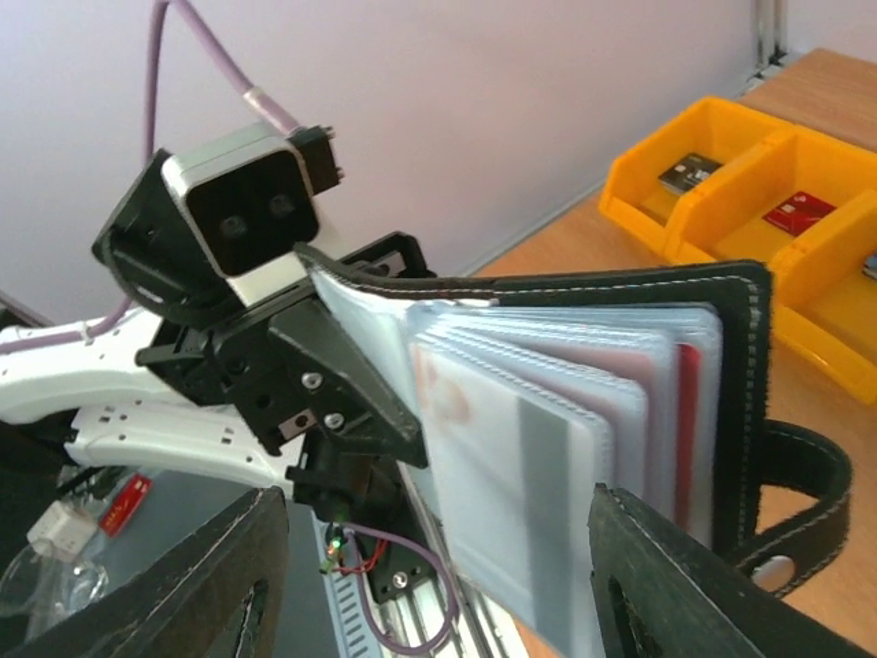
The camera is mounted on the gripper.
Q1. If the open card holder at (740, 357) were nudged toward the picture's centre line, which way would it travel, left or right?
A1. left

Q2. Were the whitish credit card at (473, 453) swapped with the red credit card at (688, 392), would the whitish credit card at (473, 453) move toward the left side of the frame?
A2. no

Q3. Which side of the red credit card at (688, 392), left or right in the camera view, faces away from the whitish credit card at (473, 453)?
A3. right

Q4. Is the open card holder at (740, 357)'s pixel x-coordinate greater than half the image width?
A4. yes

